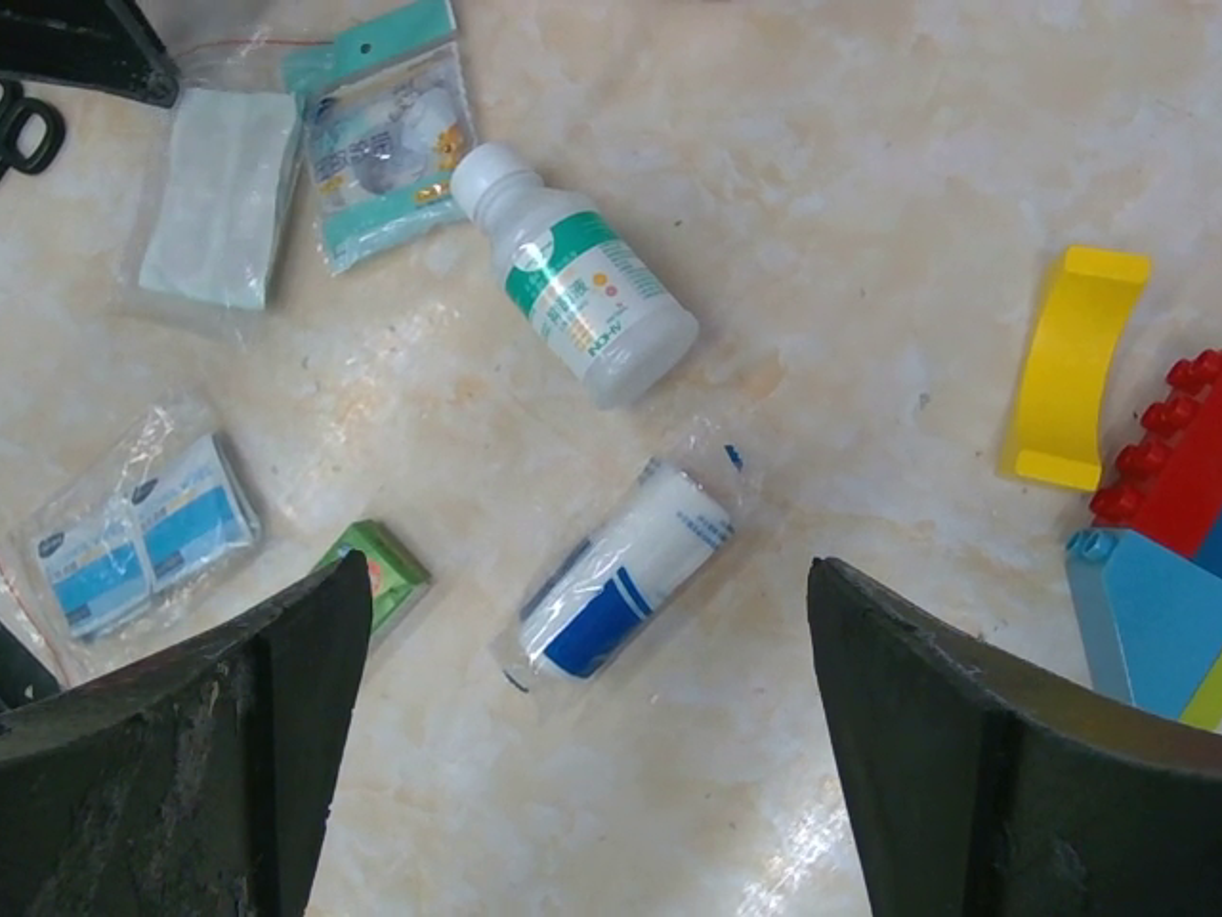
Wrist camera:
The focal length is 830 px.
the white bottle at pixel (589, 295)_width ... 40 millimeters
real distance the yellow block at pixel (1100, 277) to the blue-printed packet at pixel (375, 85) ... 278 millimeters
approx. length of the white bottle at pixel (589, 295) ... 105 millimeters
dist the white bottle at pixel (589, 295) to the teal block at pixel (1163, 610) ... 198 millimeters
